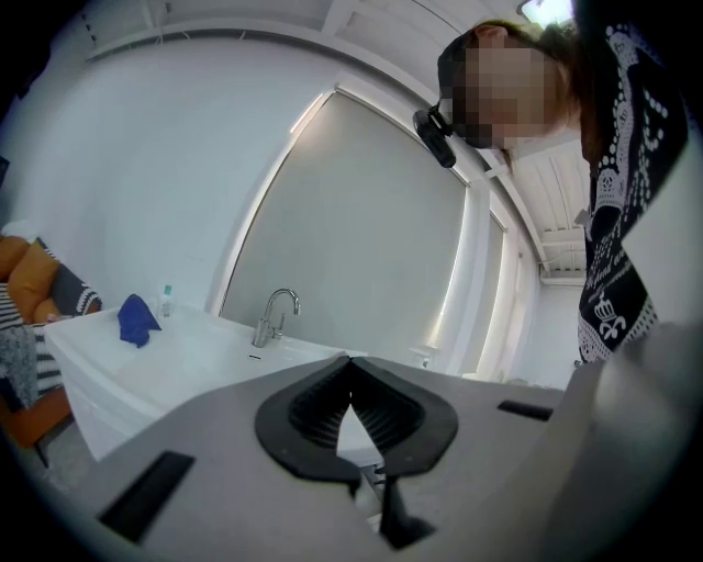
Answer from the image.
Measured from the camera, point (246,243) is 76cm away.
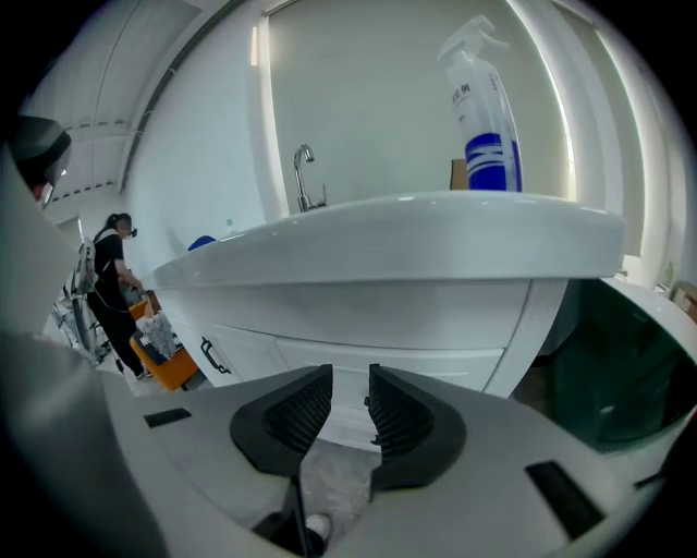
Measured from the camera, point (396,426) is 7cm away.
